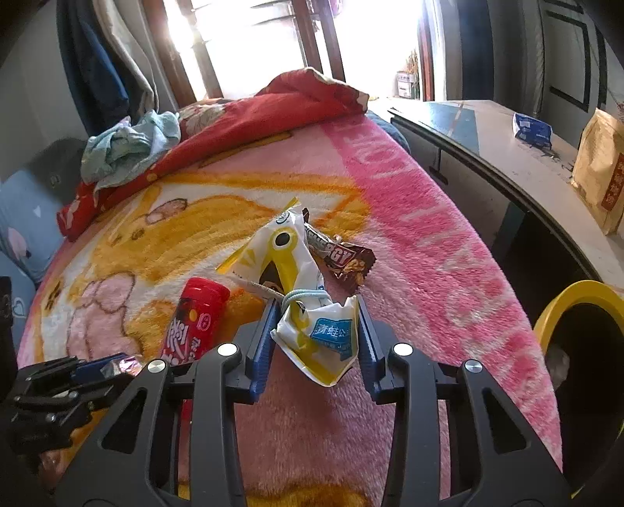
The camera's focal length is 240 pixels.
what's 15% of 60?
It's 9
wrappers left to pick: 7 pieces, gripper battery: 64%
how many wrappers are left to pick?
There are 7 pieces left to pick.
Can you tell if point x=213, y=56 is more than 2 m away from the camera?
no
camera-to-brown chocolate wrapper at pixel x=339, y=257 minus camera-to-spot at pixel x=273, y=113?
around -0.198 m
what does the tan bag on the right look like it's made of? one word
Paper
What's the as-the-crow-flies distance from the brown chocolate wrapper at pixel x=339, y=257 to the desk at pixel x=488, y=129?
around 0.826 m
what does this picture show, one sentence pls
A gripper's view of a bed with a colorful fuzzy blanket and a few snack wrappers on it, in a room with bright windows.
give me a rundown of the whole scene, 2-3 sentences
A gripper with two dark jaws is over a bed covered in a fuzzy pink and yellow blanket, with a yellow and white wrapper between the jaws and a red tube and a brown wrapper nearby. A table with a paper bag and a small blue packet stands on the right, next to a yellow-rimmed bin. Bright windows are at the back, with clothes hanging to the left.
